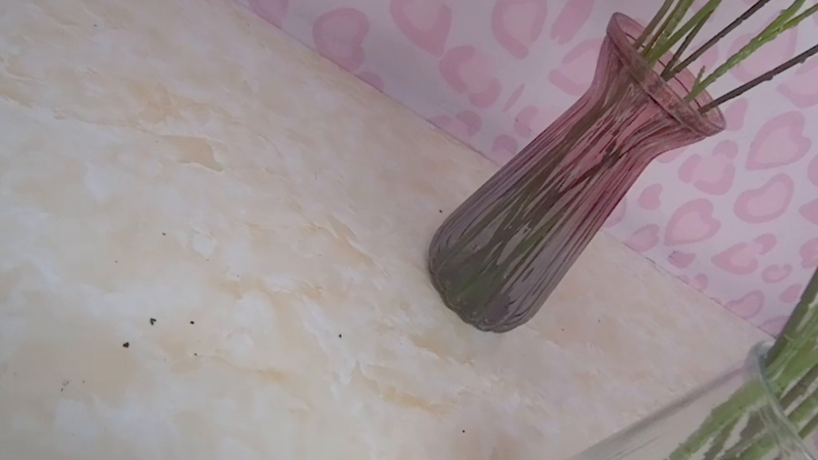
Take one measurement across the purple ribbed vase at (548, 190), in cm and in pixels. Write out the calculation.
True span ~ 21.1 cm
Edge pixels: (440, 297), (662, 78)
Span in the image = sqrt((662 - 440)**2 + (297 - 78)**2) = 312 px
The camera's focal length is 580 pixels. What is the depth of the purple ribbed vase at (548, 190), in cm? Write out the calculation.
Depth = focal length * true span / span in the image = 580 * 21.1 / 312 = 39.2 cm
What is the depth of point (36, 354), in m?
0.269
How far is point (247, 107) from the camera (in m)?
0.462
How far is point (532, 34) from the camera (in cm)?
60.5
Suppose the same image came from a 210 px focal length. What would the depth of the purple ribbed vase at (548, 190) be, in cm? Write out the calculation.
Depth = focal length * true span / span in the image = 210 * 21.1 / 312 = 14.2 cm
